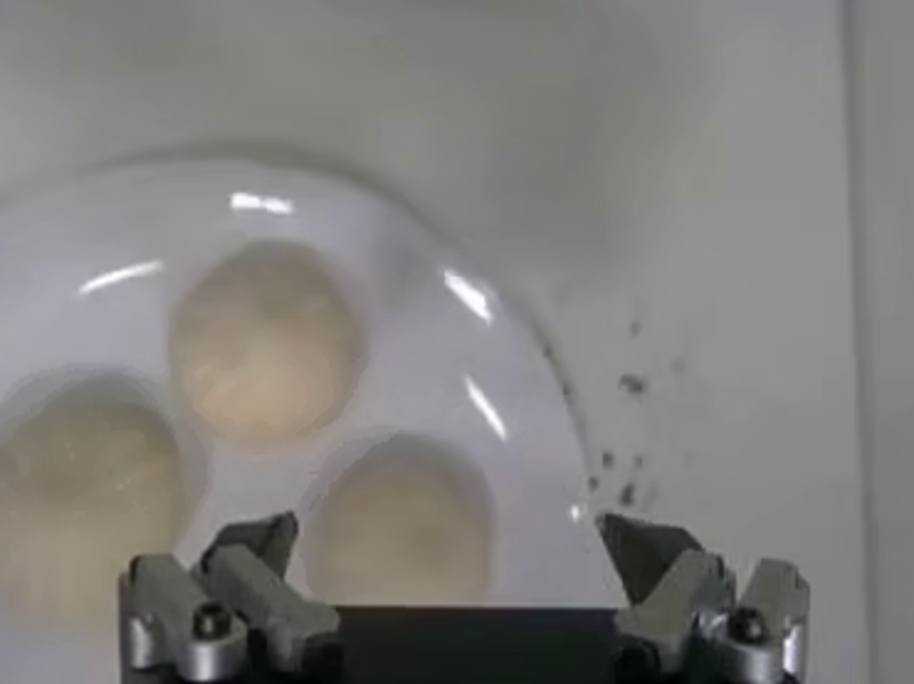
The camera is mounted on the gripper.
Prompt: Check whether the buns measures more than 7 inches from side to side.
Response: No

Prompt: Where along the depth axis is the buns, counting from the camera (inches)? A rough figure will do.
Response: The buns sits about 14 inches away.

